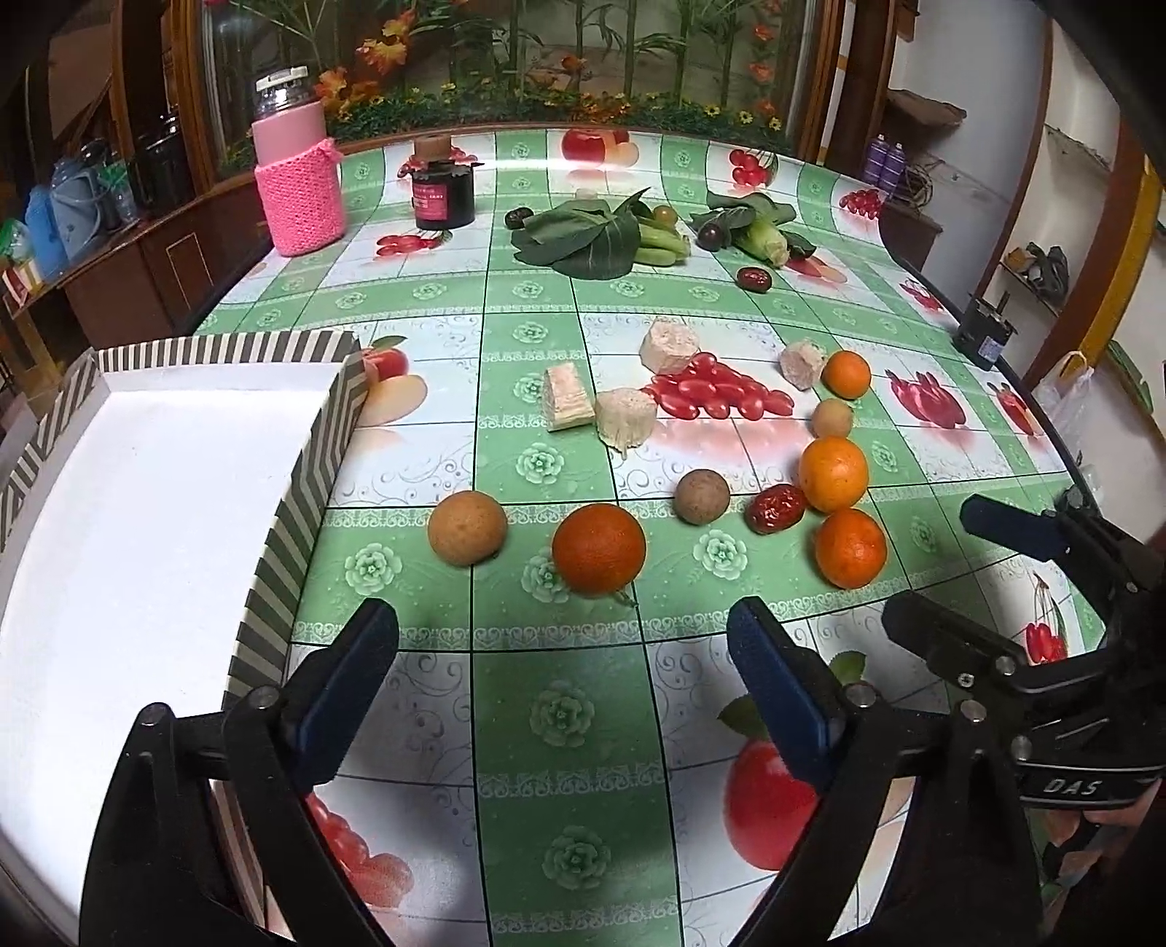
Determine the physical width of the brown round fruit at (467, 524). 1.1 inches
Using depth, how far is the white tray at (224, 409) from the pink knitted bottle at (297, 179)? 9.3 inches
